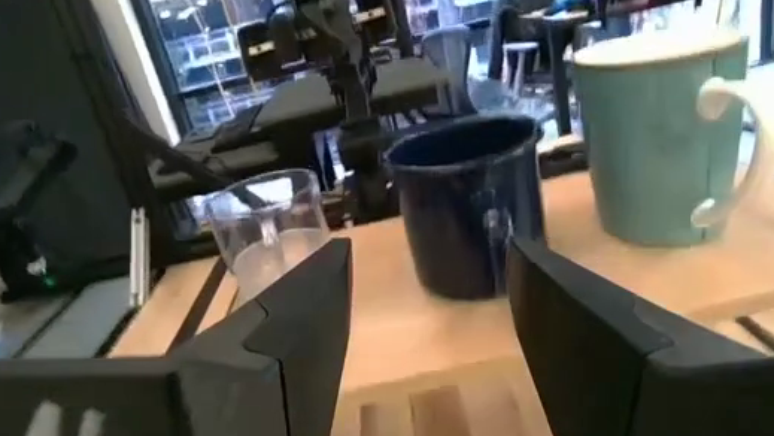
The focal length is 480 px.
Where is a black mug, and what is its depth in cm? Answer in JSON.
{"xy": [464, 173], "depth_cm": 25.6}
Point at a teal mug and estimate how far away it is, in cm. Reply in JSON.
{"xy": [664, 90], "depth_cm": 25.7}
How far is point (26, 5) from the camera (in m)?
2.989
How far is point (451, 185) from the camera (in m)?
0.260
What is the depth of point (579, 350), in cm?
7.3
